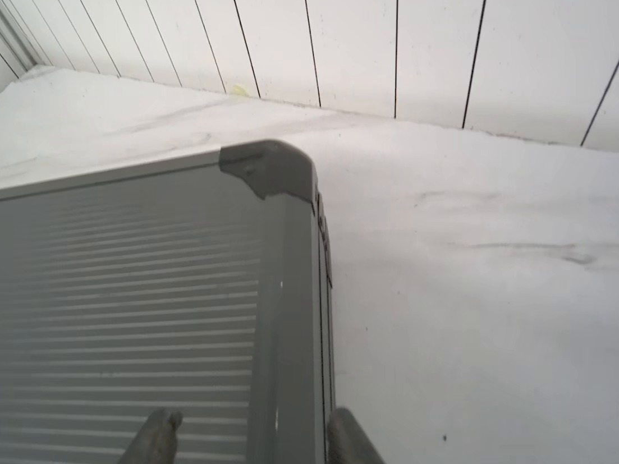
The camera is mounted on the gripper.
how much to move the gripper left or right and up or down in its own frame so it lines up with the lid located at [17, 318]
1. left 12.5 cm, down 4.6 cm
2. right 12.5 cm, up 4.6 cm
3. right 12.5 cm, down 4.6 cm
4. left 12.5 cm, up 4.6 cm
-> 1.
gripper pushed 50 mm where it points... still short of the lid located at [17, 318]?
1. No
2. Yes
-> 2.
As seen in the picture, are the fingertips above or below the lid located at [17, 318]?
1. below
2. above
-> 1.
